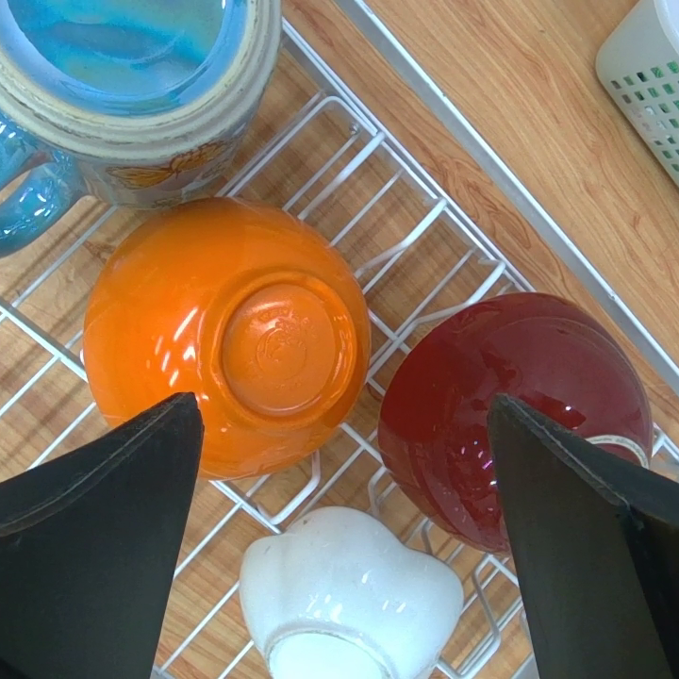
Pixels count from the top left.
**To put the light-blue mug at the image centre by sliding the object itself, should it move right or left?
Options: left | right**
right

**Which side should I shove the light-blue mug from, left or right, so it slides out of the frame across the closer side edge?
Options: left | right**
right

